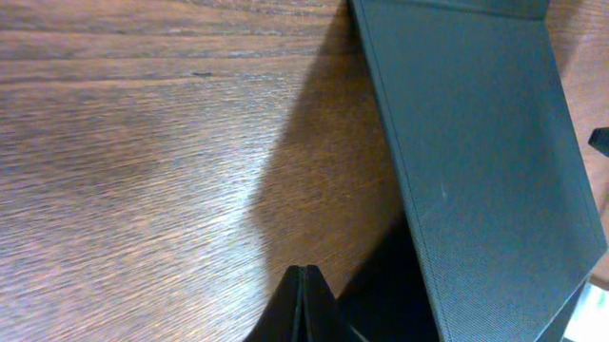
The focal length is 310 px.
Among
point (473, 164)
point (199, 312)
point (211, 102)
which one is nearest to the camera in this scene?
point (211, 102)

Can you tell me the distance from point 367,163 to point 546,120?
0.140 m

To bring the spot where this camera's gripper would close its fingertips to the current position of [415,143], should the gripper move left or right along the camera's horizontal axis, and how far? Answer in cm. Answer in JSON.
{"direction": "right", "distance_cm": 4.8}

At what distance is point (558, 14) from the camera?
0.250 metres

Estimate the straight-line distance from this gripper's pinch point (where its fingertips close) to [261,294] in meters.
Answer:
0.062

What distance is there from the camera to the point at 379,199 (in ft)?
0.593

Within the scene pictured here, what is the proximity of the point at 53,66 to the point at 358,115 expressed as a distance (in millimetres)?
115

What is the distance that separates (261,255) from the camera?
0.461ft

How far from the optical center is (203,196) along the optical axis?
0.115 m

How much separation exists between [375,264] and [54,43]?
7.41 inches

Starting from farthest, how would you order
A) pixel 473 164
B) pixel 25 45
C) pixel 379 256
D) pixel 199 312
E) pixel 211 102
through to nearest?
pixel 379 256 → pixel 473 164 → pixel 199 312 → pixel 211 102 → pixel 25 45

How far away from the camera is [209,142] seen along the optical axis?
0.363ft

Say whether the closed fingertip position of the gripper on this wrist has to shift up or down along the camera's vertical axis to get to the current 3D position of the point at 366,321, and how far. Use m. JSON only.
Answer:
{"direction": "down", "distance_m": 0.050}

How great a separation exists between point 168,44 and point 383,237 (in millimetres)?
159

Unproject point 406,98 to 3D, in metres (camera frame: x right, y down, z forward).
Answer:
(0.044, -0.031, 0.132)

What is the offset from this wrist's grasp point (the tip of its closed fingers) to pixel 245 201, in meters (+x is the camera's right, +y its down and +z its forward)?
(-0.023, -0.021, 0.032)

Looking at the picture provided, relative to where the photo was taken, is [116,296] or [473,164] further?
[473,164]

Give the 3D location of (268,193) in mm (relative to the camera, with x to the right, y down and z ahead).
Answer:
(-16, 9, 133)

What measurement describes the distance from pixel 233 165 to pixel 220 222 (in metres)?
0.024

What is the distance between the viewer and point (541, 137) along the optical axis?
19.9 centimetres

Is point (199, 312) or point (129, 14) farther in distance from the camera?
point (199, 312)

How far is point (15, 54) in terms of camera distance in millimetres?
75

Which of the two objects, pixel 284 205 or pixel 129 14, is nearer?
pixel 129 14

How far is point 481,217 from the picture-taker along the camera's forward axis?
14.6cm

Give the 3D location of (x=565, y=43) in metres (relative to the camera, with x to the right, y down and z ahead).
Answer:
(0.237, -0.117, 0.278)

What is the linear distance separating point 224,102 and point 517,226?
16.0 centimetres

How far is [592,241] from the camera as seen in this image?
21.4 cm
